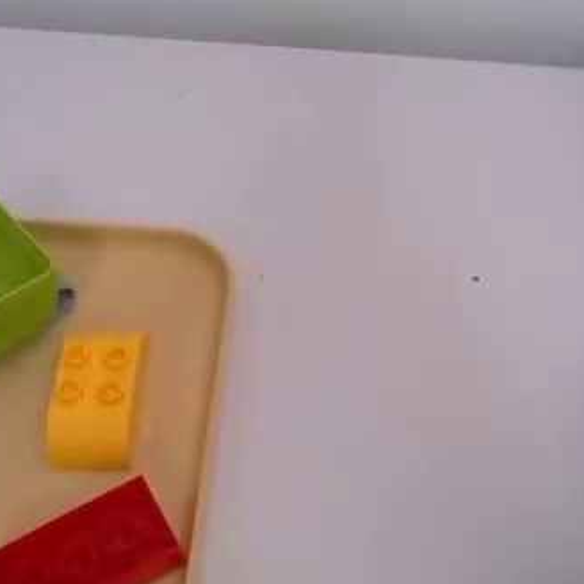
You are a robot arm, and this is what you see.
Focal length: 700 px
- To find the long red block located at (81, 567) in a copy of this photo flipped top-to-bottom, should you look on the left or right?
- Left.
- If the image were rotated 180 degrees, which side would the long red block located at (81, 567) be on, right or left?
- Right.
